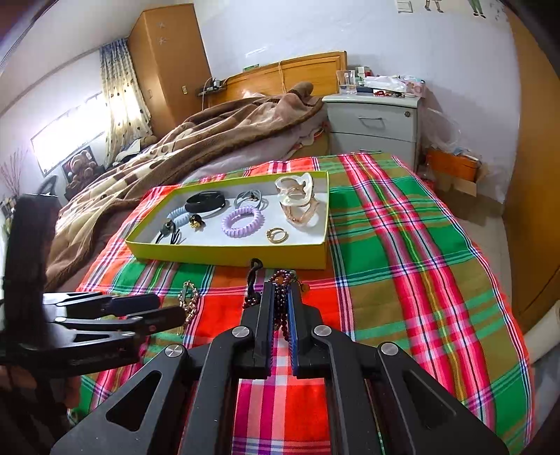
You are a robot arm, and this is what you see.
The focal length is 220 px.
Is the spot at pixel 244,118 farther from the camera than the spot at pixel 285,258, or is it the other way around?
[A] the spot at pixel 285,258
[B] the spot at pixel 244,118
[B]
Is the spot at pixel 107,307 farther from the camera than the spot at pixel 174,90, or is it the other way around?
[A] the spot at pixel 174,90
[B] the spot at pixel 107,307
[A]
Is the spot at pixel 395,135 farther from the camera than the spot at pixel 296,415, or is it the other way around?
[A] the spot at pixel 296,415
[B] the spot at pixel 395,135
[B]
